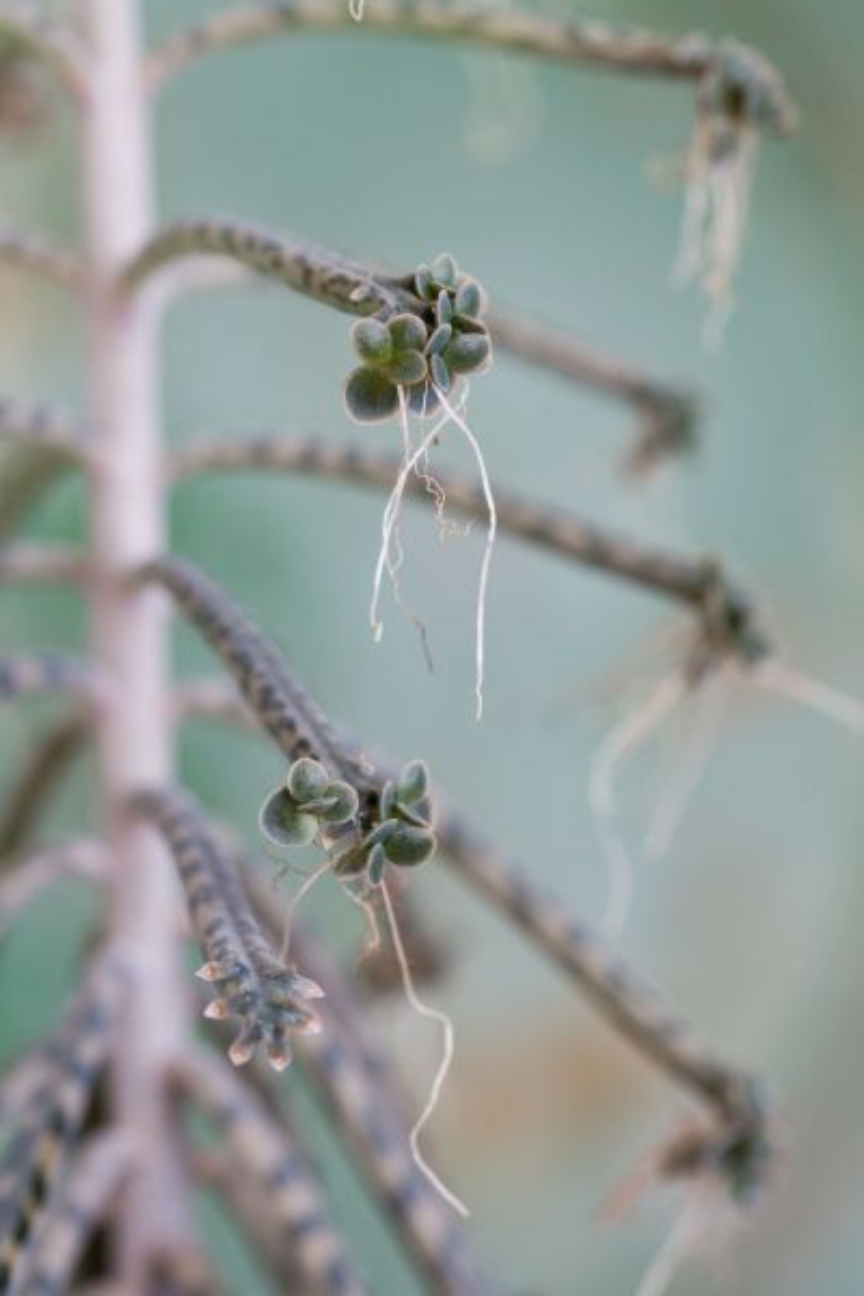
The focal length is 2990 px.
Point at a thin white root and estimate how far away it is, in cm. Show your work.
Pixel: (489, 547)
Endpoints: (437, 387), (480, 716)
Apparent size = √((480 − 437)² + (716 − 387)²) = 332 px
Physical size ≈ 2.7 cm
Depth = focal length × physical size / apparent size = 2990 × 2.7 / 332 = 24.3 cm
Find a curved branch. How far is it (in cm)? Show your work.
Pixel: (508, 517)
Endpoints: (193, 443), (746, 603)
Apparent size = √((746 − 193)² + (603 − 443)²) = 576 px
Physical size ≈ 6.5 cm
Depth = focal length × physical size / apparent size = 2990 × 6.5 / 576 = 33.7 cm
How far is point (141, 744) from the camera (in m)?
0.357
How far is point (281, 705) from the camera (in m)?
0.252
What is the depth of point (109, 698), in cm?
35.7
